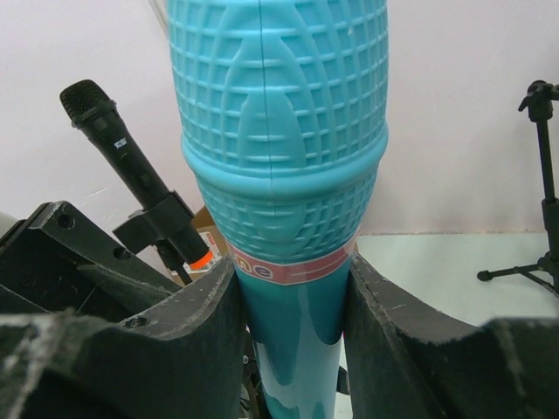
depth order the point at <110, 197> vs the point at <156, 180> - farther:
point at <110, 197>
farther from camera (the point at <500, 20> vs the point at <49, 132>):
point at <49, 132>
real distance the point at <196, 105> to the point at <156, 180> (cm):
38.6
